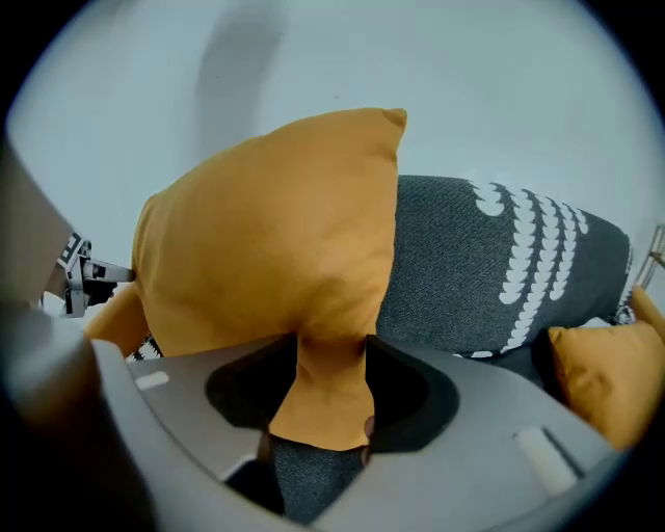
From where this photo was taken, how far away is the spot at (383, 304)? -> Around 22.2 cm.
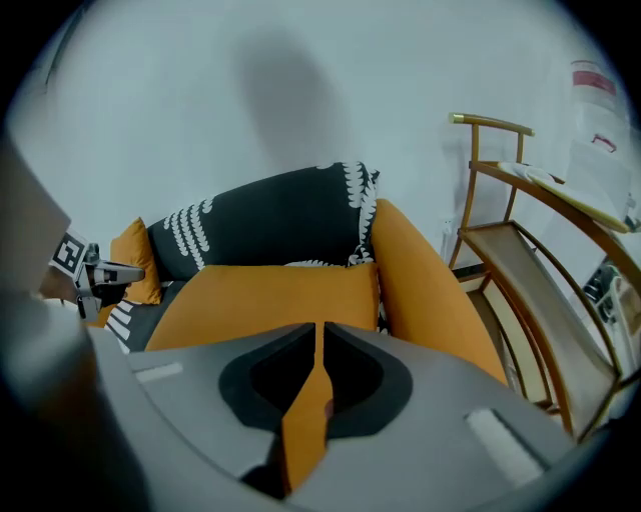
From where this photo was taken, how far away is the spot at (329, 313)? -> Around 20.3 cm.
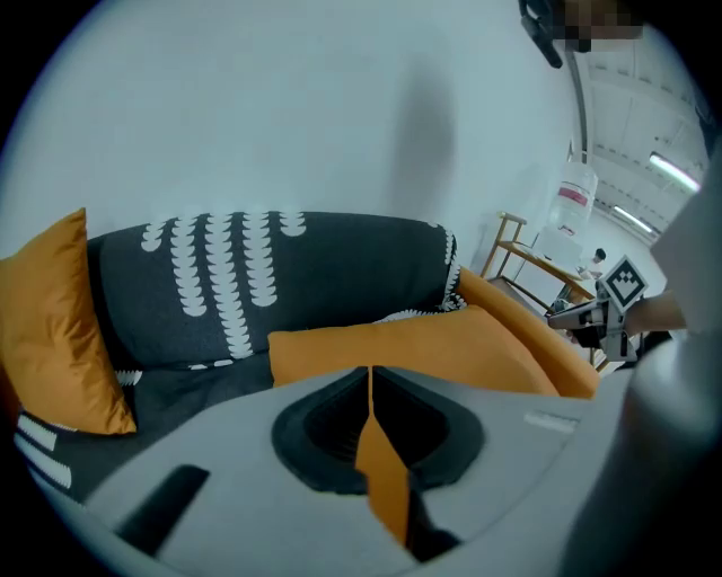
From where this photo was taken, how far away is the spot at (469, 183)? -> Around 48.6 cm.
